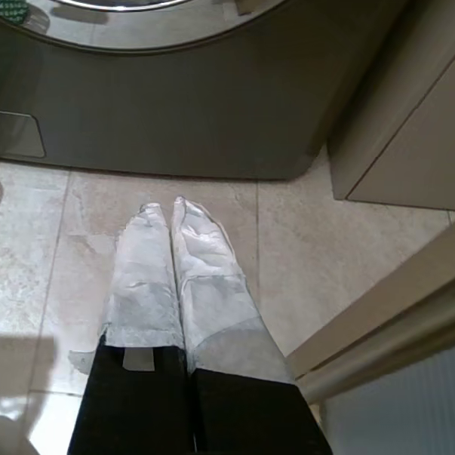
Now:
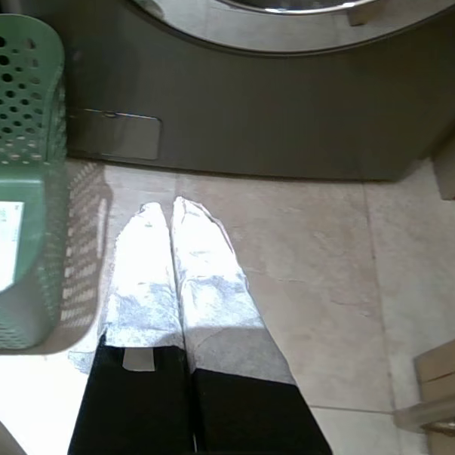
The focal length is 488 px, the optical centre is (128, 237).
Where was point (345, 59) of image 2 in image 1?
[193, 56]
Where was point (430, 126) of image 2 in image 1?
[302, 125]
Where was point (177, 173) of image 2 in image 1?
[69, 171]
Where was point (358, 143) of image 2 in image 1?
[236, 142]
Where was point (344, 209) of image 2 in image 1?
[233, 208]
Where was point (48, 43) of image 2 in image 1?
out of view
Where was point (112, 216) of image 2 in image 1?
out of view
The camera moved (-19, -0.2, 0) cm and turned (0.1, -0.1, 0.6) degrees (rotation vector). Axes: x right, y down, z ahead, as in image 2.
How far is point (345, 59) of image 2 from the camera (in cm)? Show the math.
Same point in image 1: (193, 56)
Lens distortion: small
Corrected for the turn = (193, 56) rotated by (-0.1, 0.1, -0.6) degrees = (192, 56)
Shift in x = 192 - 345 = -153 px
Pixels from centre = 192 - 128 = 64 px
Depth = (focal length * move right - pixels from centre * move ahead) / shift = (488 * (-19) - 64 * 0) / (-153) = (-9272 - 0) / (-153) = -9272 / (-153) = 60.6 cm
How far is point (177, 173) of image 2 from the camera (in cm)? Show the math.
Same point in image 1: (69, 171)
Lens distortion: small
Corrected for the turn = (69, 171) rotated by (-0.1, 0.1, -0.6) degrees = (69, 172)
Shift in x = 69 - 177 = -108 px
Pixels from centre = 69 - 128 = -59 px
Depth = (focal length * move right - pixels from centre * move ahead) / shift = (488 * (-19) - (-59) * 0) / (-108) = (-9272 - 0) / (-108) = -9272 / (-108) = 85.9 cm
